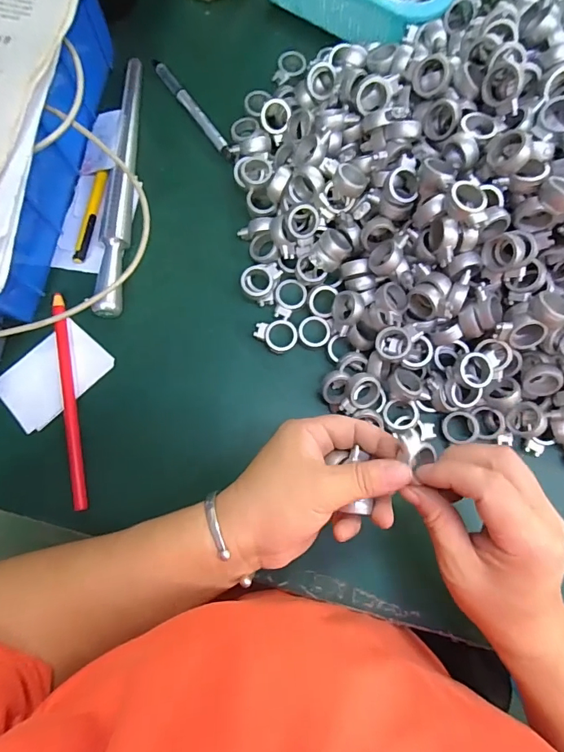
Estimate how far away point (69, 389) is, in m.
0.325
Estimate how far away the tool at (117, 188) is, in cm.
35.6
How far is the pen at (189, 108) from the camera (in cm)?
37.6
